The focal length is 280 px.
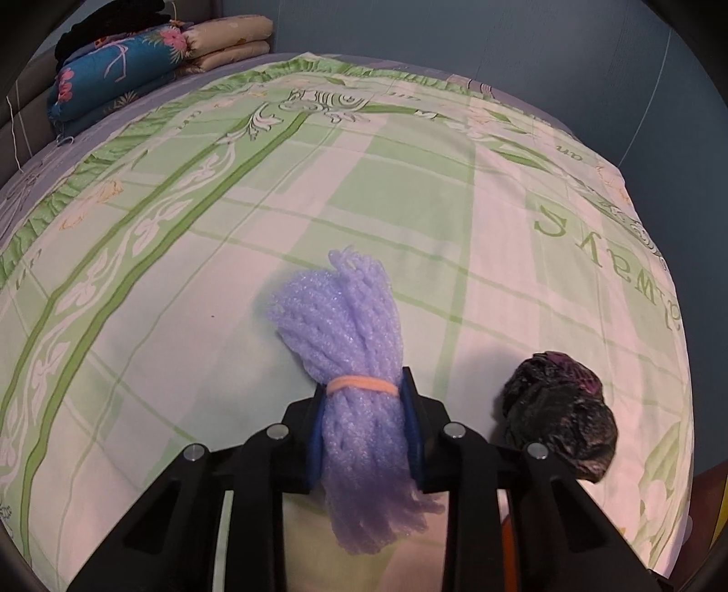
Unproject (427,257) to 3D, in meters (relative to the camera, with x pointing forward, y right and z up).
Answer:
(0.195, 0.045, 0.038)

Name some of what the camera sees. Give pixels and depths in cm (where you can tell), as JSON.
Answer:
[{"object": "peach elastic band", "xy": [363, 386]}, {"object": "bedsheet", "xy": [228, 237], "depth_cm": 18.9}]

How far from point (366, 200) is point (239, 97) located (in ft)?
1.490

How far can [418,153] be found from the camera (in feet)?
0.916

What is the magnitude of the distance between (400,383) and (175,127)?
52.9 cm

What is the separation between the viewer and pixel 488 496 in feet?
0.161

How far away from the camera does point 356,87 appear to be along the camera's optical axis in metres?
0.462

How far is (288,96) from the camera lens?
0.383 metres

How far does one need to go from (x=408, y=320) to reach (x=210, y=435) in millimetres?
127

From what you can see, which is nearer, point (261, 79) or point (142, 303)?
point (142, 303)

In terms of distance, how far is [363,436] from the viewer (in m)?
0.085

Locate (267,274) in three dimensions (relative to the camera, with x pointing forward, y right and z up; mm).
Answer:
(174, -63, 23)

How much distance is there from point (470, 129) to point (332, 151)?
0.825 ft

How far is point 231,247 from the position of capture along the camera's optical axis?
7.26 inches

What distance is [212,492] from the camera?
54 millimetres

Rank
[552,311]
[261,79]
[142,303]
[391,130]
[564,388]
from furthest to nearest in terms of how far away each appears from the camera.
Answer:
[261,79] > [391,130] > [552,311] > [142,303] > [564,388]

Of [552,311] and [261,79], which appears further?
[261,79]

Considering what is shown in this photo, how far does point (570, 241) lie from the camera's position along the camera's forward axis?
231 mm
